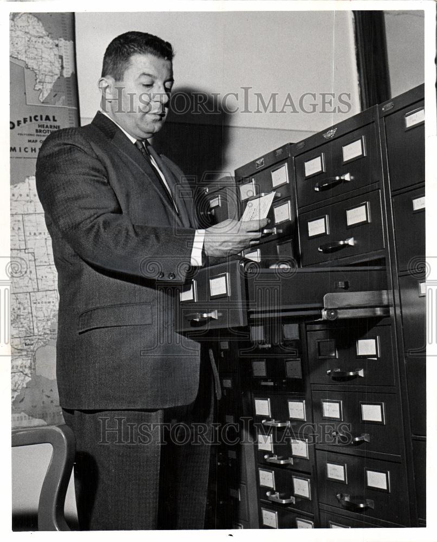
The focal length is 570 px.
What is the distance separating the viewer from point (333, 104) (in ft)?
6.57

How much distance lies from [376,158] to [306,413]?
904mm

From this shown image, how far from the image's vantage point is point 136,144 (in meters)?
1.92

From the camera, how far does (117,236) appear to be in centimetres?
182

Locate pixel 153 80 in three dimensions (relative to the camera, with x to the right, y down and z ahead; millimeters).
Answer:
(-220, -645, 1932)

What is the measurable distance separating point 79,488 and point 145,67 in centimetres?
139

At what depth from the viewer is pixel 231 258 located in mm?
1815

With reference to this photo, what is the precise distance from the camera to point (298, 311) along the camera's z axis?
1.75 meters

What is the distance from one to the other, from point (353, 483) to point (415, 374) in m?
0.43

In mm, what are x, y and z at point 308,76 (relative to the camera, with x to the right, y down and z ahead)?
(316, -681, 1993)

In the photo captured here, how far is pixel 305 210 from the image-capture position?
204cm

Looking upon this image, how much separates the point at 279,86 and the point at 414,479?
1.36m

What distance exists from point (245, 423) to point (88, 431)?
1.76 ft

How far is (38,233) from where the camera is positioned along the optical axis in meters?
1.89

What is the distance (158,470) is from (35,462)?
41cm

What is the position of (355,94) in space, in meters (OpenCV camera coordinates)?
(0.49, -0.63, 2.05)

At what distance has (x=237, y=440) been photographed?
1982 mm

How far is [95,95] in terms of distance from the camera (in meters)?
1.91
